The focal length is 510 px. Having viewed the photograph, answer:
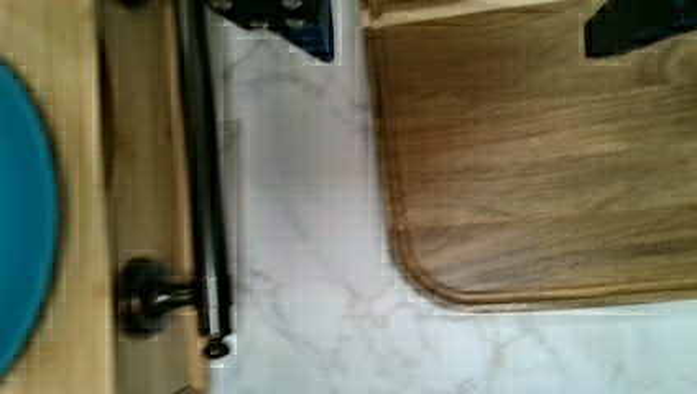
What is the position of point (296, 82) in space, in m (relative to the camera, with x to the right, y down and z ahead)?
(-0.048, -0.088, 0.409)

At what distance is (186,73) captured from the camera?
325 mm

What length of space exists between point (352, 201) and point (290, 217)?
5.1 centimetres

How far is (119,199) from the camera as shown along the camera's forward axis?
1.006 feet

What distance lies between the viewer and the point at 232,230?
0.405m

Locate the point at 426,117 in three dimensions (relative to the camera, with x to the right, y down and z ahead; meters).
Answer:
(0.053, -0.056, 0.380)

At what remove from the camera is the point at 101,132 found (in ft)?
0.939

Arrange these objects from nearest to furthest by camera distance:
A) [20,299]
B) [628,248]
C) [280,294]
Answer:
[20,299] → [628,248] → [280,294]

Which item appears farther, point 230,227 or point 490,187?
point 230,227

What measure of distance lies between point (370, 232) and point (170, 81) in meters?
0.191

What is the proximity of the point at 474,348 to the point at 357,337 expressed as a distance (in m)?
0.086

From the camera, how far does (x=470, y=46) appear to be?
381 millimetres

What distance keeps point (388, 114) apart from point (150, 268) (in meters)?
0.199

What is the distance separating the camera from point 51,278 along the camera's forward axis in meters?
0.278

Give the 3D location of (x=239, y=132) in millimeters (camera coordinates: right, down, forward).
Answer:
(-95, -48, 412)

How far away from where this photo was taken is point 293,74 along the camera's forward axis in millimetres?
410

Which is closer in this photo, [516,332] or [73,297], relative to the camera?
[73,297]

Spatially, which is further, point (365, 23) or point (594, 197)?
point (365, 23)

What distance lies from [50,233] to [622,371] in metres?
0.371

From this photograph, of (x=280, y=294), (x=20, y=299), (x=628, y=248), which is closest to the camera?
(x=20, y=299)

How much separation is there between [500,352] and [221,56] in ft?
1.046

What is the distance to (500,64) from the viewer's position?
377mm

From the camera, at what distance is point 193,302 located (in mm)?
313
